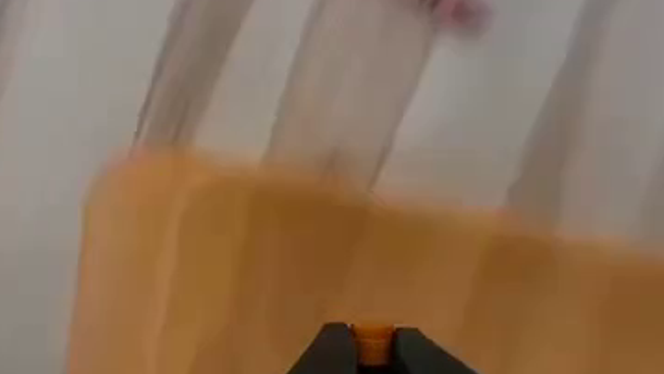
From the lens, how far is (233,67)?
0.683 ft

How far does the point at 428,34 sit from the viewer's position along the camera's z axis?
210 millimetres

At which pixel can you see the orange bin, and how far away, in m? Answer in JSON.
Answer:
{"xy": [185, 280], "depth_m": 0.213}

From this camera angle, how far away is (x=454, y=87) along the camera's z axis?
0.694 ft

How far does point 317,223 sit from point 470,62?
76 mm

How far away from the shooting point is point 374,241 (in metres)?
0.214

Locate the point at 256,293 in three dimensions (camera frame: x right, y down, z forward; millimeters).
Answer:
(-28, 39, 214)

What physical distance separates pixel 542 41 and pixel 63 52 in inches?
6.41

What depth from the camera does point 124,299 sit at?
0.698 ft

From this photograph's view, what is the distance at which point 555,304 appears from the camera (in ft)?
0.717

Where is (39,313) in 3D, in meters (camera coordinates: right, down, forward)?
(-0.107, 0.046, 0.213)

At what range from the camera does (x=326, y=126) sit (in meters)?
0.211

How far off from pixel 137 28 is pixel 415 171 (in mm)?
106

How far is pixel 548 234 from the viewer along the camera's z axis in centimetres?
21.7
